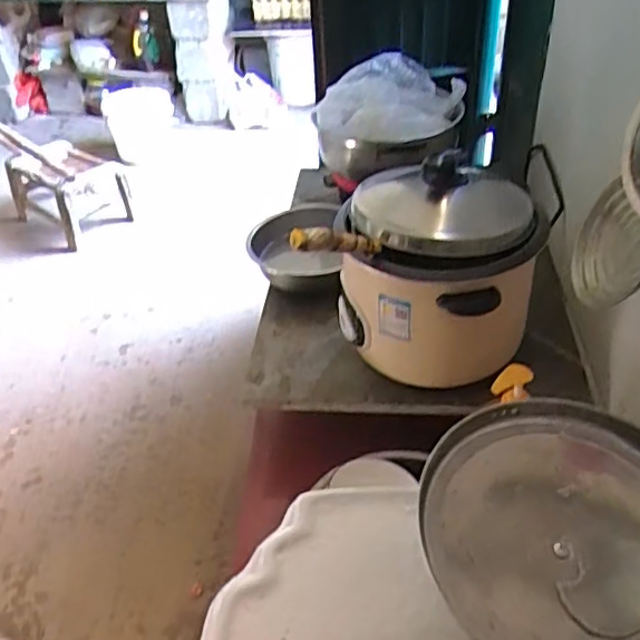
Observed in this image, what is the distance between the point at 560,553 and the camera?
1.528ft

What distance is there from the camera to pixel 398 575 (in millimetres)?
512

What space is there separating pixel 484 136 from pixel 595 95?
87.4 centimetres

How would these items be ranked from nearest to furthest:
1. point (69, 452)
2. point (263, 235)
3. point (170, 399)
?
point (263, 235) → point (69, 452) → point (170, 399)

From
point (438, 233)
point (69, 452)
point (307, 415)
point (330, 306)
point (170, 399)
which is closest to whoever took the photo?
point (438, 233)

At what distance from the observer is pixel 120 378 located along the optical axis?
1.888 m

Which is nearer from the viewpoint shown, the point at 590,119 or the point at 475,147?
the point at 590,119

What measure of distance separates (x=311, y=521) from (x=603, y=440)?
9.43 inches

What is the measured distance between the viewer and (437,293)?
815 mm

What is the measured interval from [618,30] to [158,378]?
1391mm

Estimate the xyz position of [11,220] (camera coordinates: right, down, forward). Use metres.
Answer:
(-1.124, -0.364, 2.428)

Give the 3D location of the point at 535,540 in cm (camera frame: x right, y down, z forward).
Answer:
(15.3, 15.6, 47.1)

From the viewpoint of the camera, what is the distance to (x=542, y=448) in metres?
0.509

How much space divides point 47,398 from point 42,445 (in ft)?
0.465

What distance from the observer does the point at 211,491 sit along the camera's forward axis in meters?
1.485

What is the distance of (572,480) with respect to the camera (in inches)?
19.57

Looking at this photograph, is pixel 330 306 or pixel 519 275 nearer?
pixel 519 275

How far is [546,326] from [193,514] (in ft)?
2.787

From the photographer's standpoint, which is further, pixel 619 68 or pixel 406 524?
pixel 619 68

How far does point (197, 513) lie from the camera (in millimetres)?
1456

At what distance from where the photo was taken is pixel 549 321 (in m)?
1.128

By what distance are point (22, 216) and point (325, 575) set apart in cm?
227.0

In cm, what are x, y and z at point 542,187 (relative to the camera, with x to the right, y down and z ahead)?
(44.5, -26.4, 133.1)
